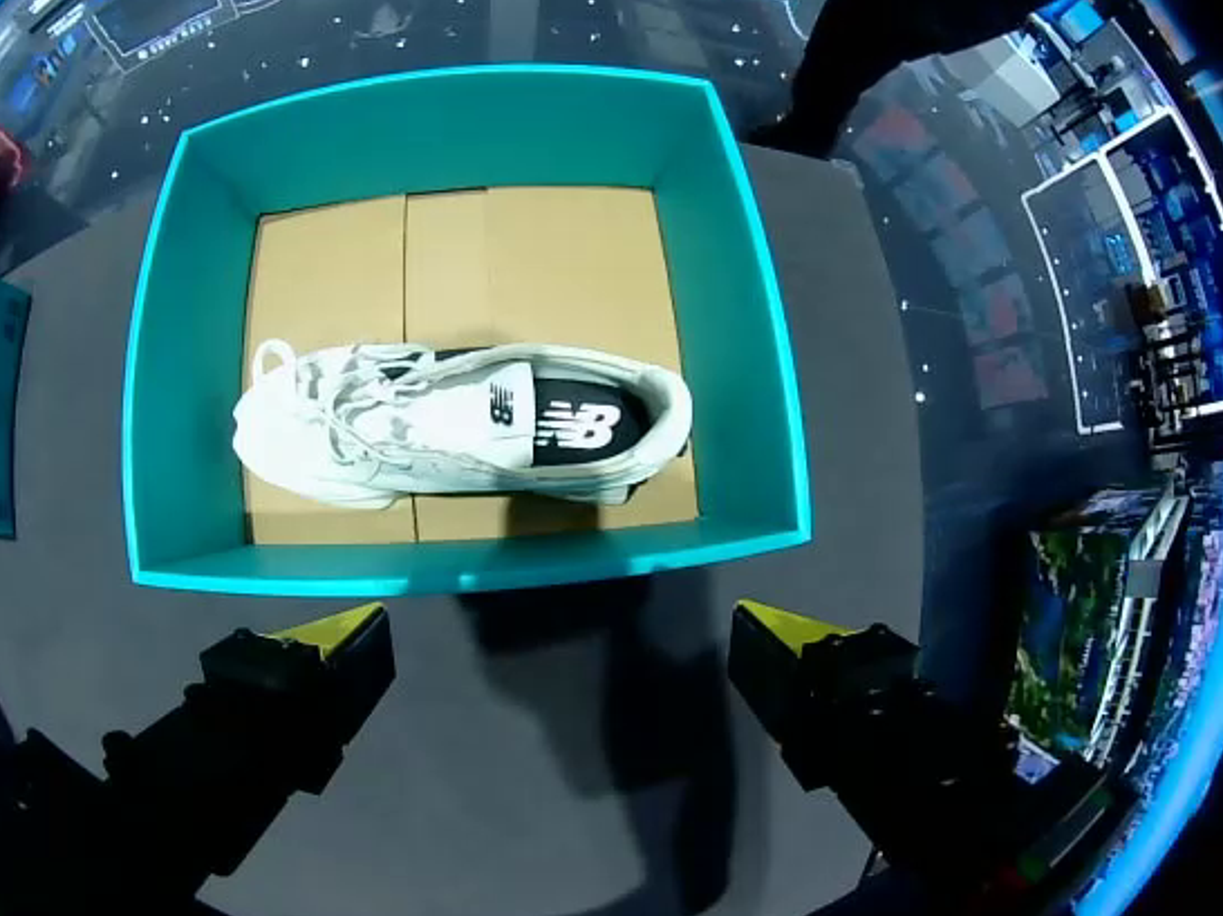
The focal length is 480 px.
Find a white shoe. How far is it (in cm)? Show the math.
Location: (460, 417)
Endpoints: (461, 493), (463, 352)
Apparent size = √((463 − 461)² + (493 − 352)²) = 141 px
Actual size ≈ 7.4 cm
Distance = focal length × actual size / apparent size = 480 × 7.4 / 141 = 25.2 cm
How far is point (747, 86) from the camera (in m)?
1.16
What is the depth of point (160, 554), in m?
0.20
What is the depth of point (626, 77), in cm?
23.4
